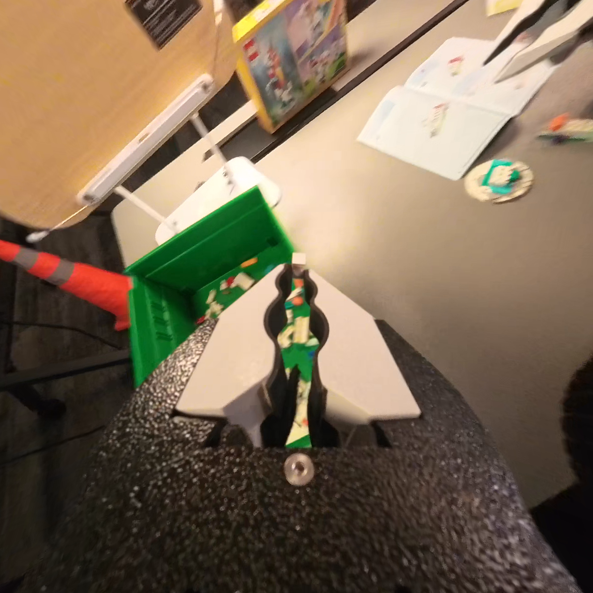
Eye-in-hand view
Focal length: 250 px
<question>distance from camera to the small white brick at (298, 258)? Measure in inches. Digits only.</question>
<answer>5.8</answer>
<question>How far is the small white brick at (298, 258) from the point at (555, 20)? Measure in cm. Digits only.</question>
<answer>41.6</answer>
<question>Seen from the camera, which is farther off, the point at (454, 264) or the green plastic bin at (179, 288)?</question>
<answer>green plastic bin at (179, 288)</answer>
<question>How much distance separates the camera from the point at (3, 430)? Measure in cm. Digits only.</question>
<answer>149.4</answer>
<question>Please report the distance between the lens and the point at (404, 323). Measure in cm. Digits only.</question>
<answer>29.7</answer>
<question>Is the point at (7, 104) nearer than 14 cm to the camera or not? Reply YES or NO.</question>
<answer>NO</answer>
